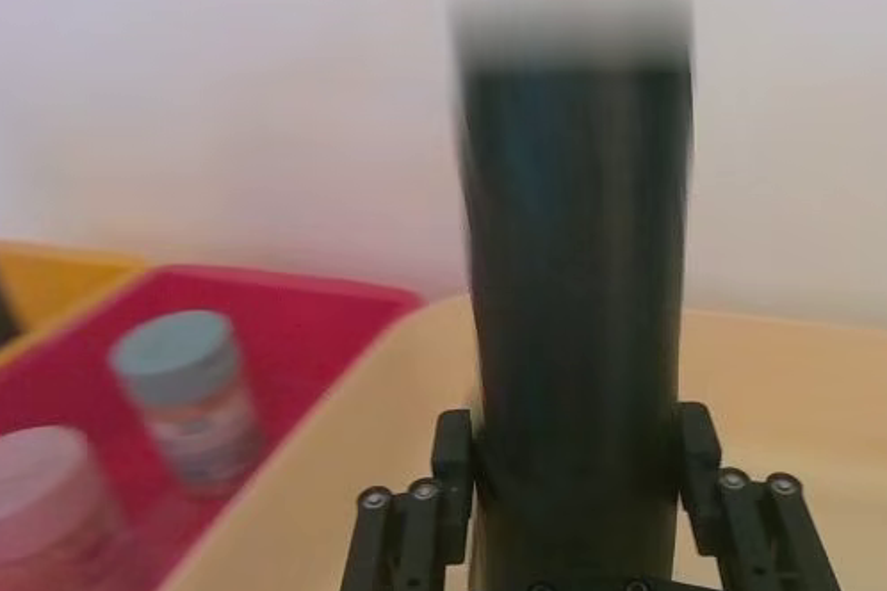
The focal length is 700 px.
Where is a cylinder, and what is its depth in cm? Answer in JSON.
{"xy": [576, 77], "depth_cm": 11.6}
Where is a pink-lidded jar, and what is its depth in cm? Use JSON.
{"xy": [57, 566], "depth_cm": 24.7}
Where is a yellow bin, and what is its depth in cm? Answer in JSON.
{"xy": [54, 283], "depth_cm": 43.2}
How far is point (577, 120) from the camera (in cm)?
11.8
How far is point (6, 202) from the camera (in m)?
0.500
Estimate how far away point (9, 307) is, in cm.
37.9
